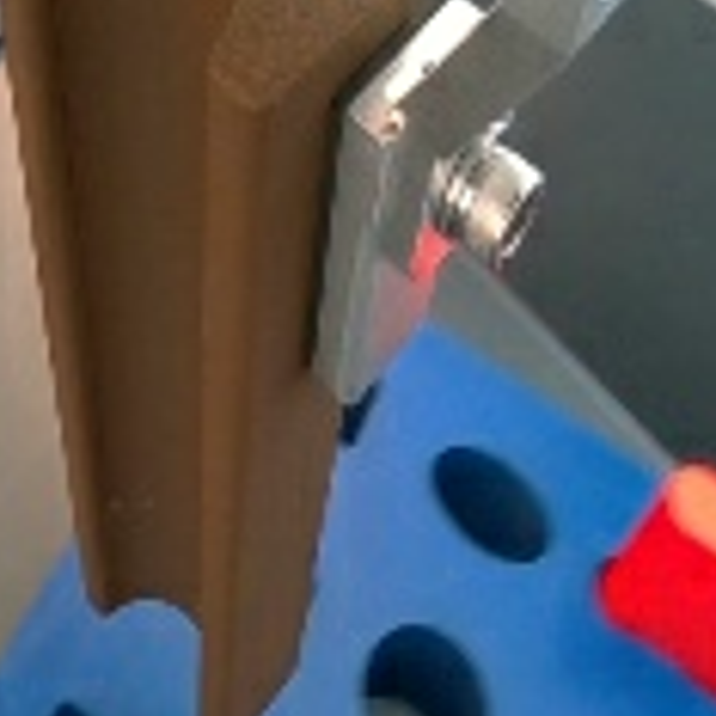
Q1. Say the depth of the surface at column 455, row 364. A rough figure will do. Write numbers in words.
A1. Thirty-eight centimetres

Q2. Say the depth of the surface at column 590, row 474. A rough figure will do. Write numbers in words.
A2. Thirty-seven centimetres

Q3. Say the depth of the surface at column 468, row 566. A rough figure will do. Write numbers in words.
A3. Thirty-five centimetres

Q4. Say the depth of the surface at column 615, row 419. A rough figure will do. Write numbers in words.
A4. Forty-five centimetres

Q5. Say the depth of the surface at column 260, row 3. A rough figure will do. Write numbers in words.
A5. Eleven centimetres

